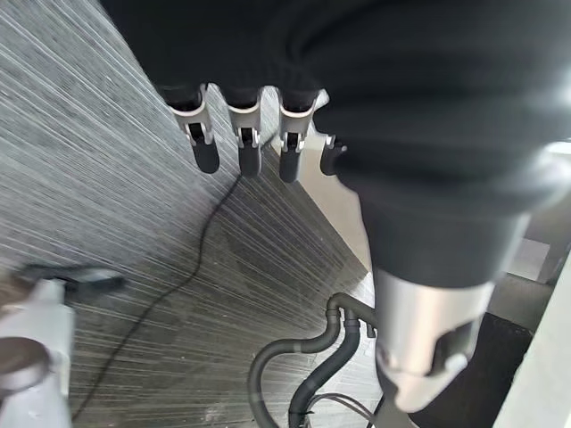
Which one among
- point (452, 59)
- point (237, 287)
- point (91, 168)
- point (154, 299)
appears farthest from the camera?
point (237, 287)

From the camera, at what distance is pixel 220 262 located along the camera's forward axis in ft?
2.772

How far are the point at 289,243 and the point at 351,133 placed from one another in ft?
3.212

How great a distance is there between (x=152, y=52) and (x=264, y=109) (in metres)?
0.758

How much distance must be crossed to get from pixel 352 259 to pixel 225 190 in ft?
2.819

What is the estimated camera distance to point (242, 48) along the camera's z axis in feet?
0.214

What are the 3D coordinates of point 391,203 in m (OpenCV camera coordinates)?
(0.022, -0.006, 0.059)

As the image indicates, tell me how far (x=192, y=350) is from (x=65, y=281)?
1.437 feet

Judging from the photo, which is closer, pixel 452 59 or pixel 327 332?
pixel 452 59

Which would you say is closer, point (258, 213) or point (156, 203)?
point (156, 203)

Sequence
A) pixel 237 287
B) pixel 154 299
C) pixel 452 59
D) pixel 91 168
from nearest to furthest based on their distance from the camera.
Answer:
pixel 452 59 < pixel 91 168 < pixel 154 299 < pixel 237 287

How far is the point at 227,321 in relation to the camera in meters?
0.950

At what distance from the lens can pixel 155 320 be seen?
0.760 meters

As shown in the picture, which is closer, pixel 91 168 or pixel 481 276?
pixel 481 276

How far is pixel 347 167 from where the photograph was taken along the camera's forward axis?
0.212 feet

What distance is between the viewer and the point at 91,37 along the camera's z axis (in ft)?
1.574

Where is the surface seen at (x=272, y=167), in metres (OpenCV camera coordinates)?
(-0.051, -0.197, 0.862)

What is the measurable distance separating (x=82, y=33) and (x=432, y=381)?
670mm

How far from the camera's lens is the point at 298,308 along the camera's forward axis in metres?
1.220

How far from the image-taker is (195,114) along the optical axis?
0.421 ft

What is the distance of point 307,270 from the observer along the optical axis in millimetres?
1175

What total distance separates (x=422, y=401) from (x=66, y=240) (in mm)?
686

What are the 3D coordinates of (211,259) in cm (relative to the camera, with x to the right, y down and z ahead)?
(-22.8, 8.7, 82.1)
